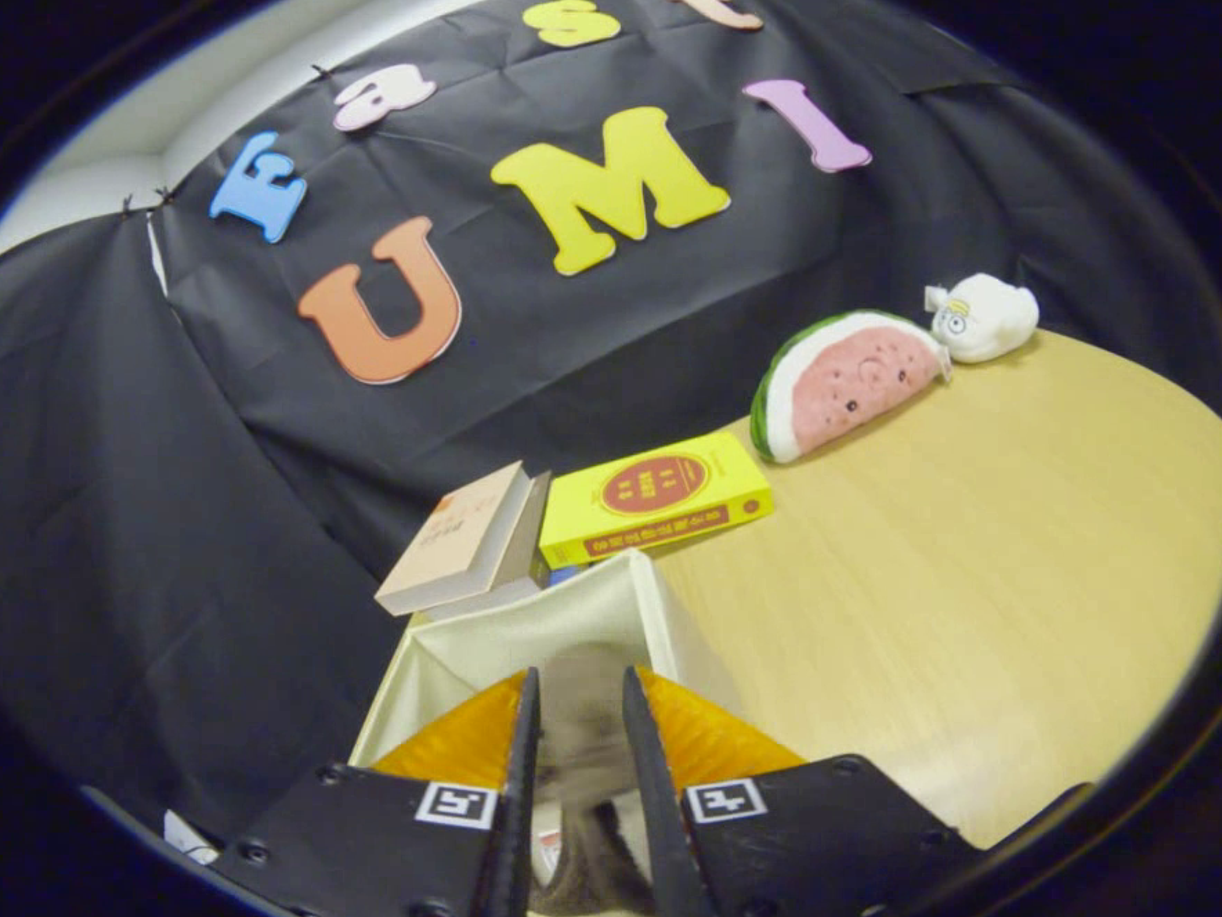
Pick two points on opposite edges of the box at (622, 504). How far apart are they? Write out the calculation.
Real span ≈ 26.8 cm
Opposite edges: (542, 526), (759, 469)
Span in pixels = sqrt((759 - 542)^2 + (526 - 469)^2) = 224 px
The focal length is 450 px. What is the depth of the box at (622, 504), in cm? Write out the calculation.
Distance = focal length * real span / span in pixels = 450 * 26.8 / 224 = 53.8 cm
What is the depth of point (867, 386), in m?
0.471
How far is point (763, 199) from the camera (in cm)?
62.9
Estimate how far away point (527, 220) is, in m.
0.671
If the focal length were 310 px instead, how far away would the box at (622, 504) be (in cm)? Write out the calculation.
Distance = focal length * real span / span in pixels = 310 * 26.8 / 224 = 37.1 cm
